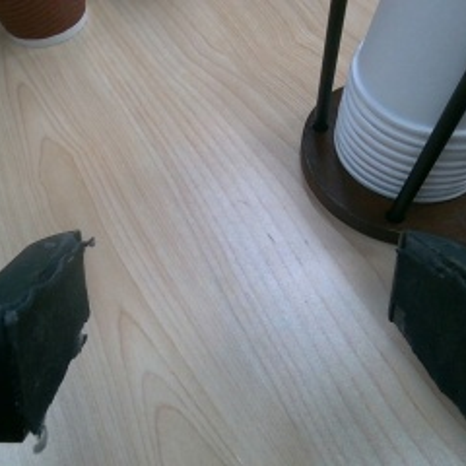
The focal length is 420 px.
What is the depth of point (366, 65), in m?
0.174
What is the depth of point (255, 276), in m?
0.199
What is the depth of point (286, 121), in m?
0.248
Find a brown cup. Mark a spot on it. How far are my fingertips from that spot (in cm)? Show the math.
Where the fingertips would meet: pixel (238, 257), depth ≈ 11.2 cm
Brown cup: pixel (41, 22), depth ≈ 29.3 cm
Forward = object depth − fingertip depth = 29.3 − 11.2 = 18.1 cm
Right of the fingertips ≈ -12.3 cm
Down from the fingertips ≈ -15.3 cm
Total distance = √(forward² + right² + down²) = √(18.1² + (-12.3)² + (-15.3)²) = 26.7 cm
